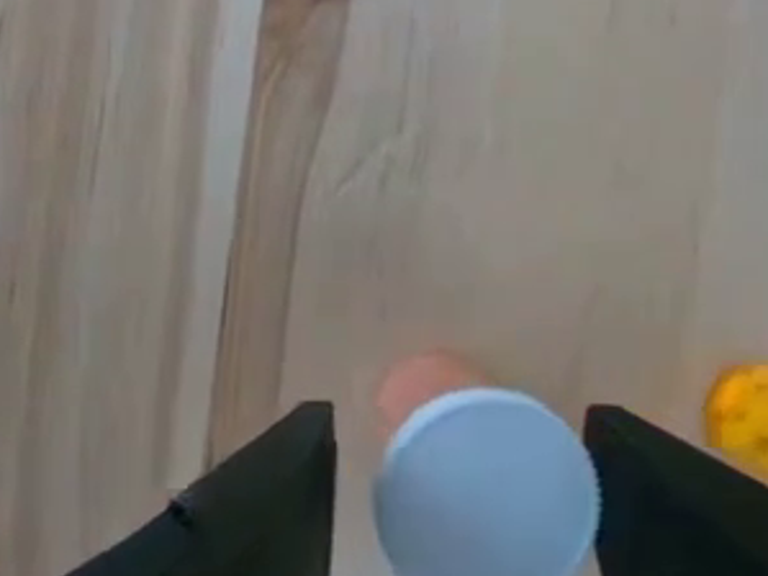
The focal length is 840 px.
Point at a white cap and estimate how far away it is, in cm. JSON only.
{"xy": [486, 484], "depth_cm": 8.8}
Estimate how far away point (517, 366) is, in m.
0.157
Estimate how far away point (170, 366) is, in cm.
14.9
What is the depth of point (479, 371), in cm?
15.5
